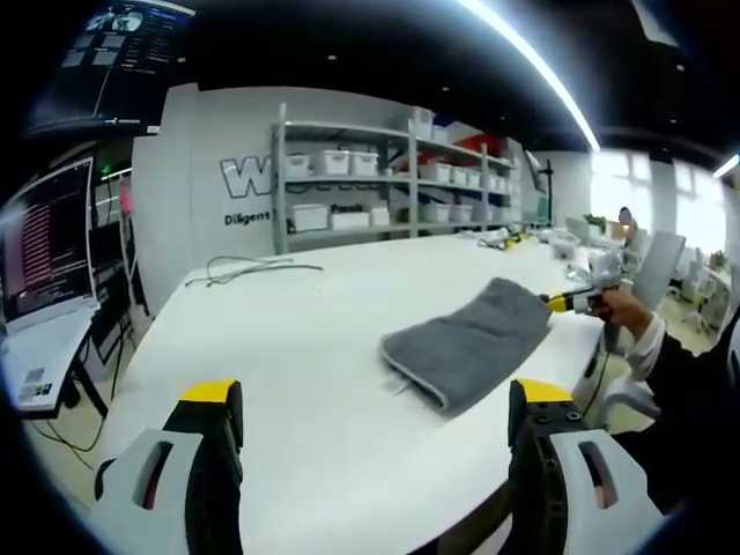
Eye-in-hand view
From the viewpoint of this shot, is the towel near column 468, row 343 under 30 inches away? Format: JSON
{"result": true}

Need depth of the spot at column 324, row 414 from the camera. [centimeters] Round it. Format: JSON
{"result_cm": 25}

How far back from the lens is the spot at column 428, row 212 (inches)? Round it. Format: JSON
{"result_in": 135}

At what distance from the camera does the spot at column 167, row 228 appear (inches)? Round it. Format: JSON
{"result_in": 71}

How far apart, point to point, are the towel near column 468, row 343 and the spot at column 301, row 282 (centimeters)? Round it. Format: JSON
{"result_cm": 54}

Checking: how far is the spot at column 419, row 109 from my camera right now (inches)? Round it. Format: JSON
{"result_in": 103}

